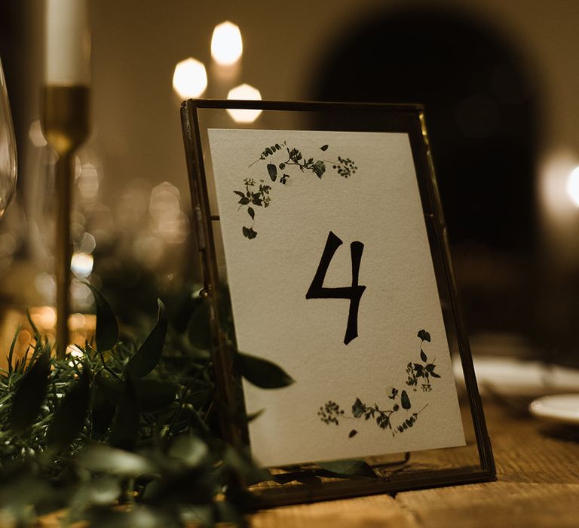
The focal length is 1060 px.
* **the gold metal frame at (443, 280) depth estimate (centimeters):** 50.2
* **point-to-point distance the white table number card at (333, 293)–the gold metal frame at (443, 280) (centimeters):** 6.0
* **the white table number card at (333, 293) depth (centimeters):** 47.5
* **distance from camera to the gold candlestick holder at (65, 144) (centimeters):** 57.3
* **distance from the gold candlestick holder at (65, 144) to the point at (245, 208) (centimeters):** 14.8
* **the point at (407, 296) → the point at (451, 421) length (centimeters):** 6.1
